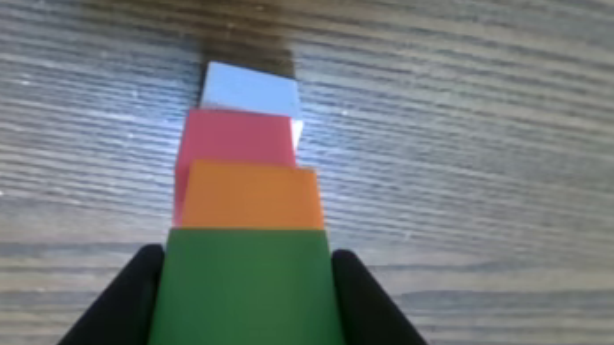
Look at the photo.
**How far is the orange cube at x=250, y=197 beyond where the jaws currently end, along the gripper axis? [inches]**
Around 0.4 inches forward.

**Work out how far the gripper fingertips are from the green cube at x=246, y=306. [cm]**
I'd put it at 2.2 centimetres.

